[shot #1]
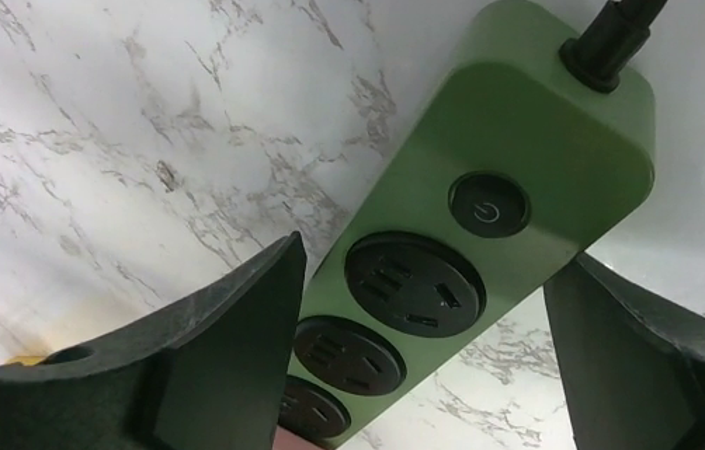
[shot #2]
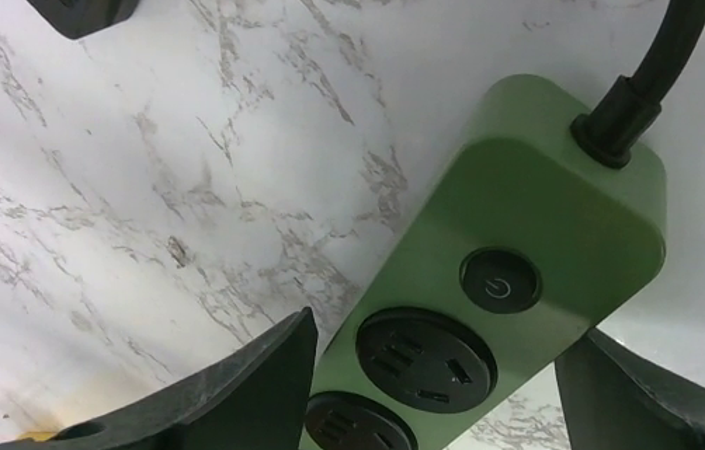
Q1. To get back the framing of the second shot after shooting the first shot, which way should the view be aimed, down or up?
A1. Up

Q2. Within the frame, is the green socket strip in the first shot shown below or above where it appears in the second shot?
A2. Above

